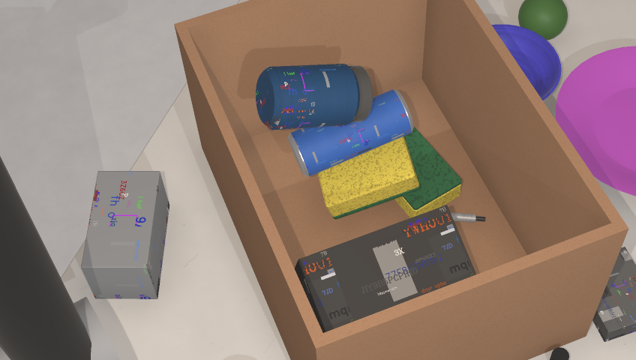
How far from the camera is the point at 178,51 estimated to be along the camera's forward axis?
7.426ft

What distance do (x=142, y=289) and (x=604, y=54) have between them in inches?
24.93

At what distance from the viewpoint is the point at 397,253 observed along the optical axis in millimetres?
1073

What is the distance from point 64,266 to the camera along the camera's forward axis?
1.971 m

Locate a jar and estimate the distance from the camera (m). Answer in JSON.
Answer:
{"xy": [313, 96], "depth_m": 1.067}

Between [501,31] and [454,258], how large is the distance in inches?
14.53

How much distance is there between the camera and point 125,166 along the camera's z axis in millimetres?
2096

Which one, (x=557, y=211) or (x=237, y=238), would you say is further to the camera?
(x=237, y=238)

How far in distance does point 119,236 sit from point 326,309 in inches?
9.50

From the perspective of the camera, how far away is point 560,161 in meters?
0.991

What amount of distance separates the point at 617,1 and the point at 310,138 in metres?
0.505

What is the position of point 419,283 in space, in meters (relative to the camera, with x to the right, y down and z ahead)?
(0.104, 0.106, 1.067)

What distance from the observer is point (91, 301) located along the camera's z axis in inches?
45.51

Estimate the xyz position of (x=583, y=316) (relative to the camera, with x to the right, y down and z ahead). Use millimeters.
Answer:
(270, 138, 1057)

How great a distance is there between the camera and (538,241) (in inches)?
43.99

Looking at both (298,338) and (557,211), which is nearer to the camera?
(298,338)

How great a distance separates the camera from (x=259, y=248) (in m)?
1.027

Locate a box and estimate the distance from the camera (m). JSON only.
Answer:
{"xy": [384, 268], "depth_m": 1.067}
